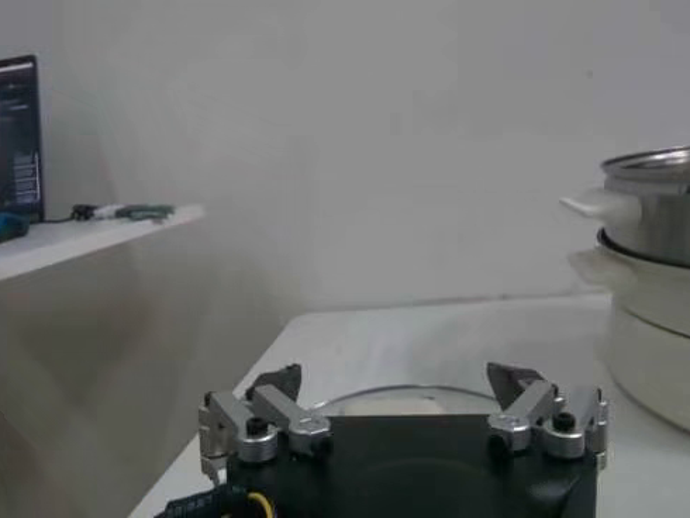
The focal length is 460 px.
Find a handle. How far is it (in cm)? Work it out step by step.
Pixel: (613, 207)
Edge pixels: (567, 197), (641, 215)
Apparent size = √((641 − 567)² + (215 − 197)²) = 76 px
Physical size ≈ 6.6 cm
Distance from the camera = focal length × physical size / apparent size = 460 × 6.6 / 76 = 39.9 cm
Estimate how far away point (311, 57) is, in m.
0.70
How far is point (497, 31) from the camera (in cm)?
65.6
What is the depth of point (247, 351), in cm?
84.6
